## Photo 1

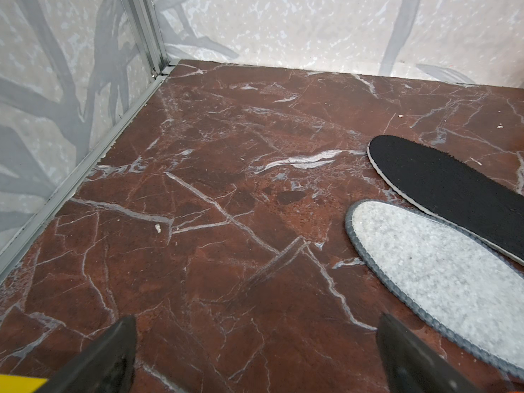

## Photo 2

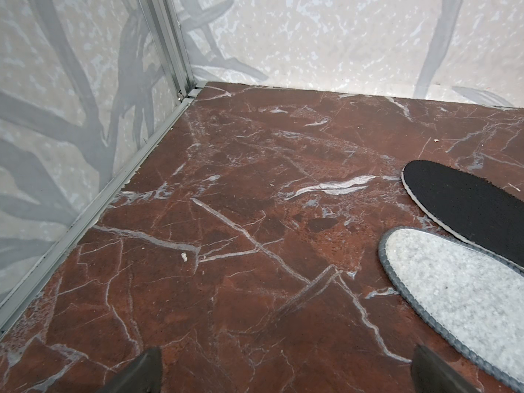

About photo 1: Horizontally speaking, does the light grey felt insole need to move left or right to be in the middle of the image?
left
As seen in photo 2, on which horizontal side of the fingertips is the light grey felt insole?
right
